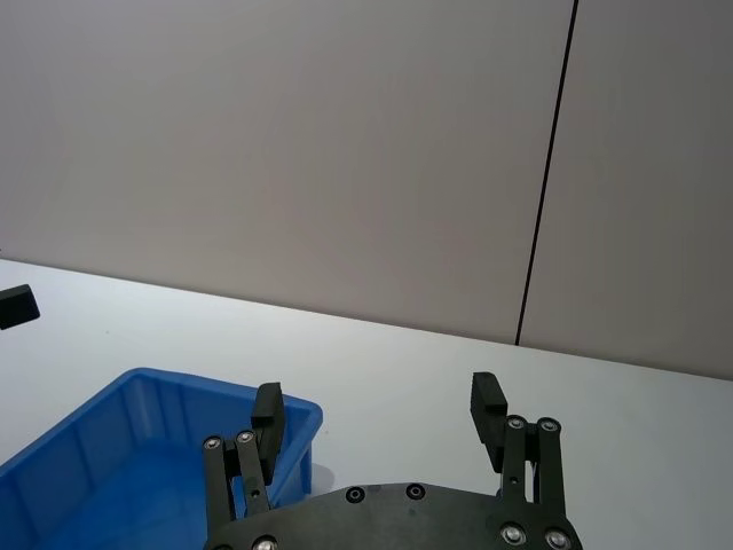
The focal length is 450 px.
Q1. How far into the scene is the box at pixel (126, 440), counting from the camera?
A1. Approximately 374 millimeters.

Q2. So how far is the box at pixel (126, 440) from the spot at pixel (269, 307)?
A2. Approximately 273 millimeters.

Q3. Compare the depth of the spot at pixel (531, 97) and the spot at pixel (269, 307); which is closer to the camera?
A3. The spot at pixel (531, 97).

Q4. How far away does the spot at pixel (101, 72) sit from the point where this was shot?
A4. Approximately 573 millimeters.

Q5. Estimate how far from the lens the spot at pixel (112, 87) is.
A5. Approximately 577 millimeters.

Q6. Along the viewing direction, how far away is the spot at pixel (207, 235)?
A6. Approximately 628 millimeters.

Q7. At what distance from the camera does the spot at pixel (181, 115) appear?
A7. Approximately 575 millimeters.

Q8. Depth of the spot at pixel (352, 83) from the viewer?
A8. Approximately 509 millimeters.

